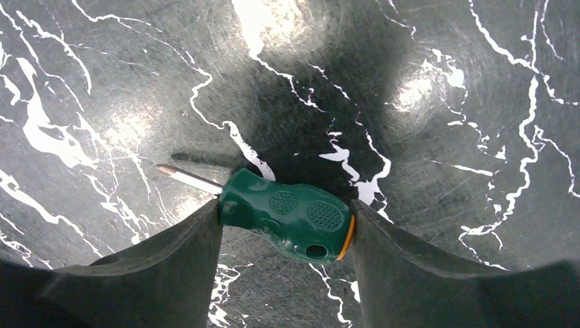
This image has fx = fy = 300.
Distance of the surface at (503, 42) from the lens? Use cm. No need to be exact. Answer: Estimated at 11cm.
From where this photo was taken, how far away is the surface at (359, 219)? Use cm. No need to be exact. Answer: The depth is 13cm.
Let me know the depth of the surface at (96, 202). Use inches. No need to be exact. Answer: Roughly 7in from the viewpoint.
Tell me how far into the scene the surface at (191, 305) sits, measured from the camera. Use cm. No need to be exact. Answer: I'd say 10cm.
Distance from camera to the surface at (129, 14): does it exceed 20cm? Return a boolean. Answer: False
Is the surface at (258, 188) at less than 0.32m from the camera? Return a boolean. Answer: True
